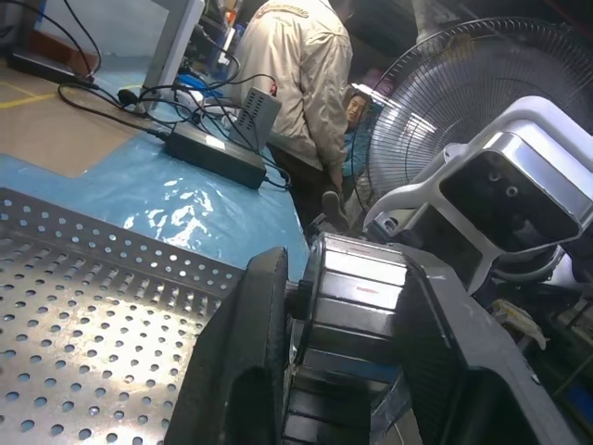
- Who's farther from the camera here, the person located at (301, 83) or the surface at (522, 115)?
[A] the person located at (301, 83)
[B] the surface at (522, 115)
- A
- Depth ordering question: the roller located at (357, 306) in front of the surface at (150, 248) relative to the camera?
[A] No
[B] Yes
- B
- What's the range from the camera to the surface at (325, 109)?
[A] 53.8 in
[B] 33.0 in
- A
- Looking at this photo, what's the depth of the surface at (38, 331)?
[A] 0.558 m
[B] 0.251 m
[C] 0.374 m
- B
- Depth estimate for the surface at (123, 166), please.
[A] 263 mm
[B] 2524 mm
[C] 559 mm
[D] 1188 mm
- C
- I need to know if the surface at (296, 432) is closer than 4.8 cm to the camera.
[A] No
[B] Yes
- A
